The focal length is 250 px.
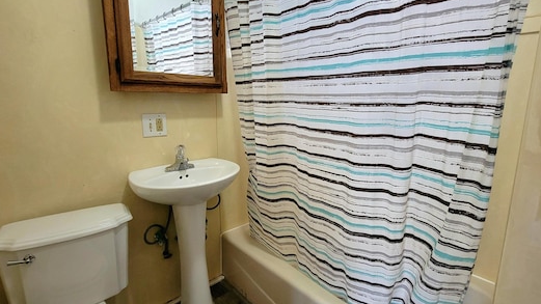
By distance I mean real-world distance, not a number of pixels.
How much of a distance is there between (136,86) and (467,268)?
5.16 ft

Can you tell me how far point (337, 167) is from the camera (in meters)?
1.16

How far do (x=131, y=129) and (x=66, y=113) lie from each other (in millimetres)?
261

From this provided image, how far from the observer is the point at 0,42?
1004 mm

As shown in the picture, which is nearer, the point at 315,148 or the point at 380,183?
the point at 380,183

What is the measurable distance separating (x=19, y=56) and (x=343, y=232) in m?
1.54

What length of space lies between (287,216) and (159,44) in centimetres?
118

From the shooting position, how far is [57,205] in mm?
1210

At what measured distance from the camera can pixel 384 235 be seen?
3.39 ft

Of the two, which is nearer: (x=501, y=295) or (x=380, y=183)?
(x=501, y=295)

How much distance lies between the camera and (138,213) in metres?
1.45

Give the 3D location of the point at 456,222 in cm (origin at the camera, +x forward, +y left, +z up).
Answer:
(85, -64, -24)

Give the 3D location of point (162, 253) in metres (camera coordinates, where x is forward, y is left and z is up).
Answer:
(1.58, 0.64, -0.61)

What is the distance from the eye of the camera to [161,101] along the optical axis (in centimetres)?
141

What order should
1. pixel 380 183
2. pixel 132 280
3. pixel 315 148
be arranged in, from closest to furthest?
pixel 380 183 → pixel 315 148 → pixel 132 280

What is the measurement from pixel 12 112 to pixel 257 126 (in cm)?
106

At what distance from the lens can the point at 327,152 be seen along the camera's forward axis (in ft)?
3.91

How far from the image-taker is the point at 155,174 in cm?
136

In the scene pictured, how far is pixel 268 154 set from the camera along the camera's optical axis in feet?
4.97

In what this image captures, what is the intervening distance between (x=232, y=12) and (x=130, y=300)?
177 centimetres

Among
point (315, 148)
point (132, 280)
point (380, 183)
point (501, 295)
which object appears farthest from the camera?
point (132, 280)

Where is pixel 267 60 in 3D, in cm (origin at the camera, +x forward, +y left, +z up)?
(138, 1, 51)

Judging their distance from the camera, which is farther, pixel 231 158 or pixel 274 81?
pixel 231 158
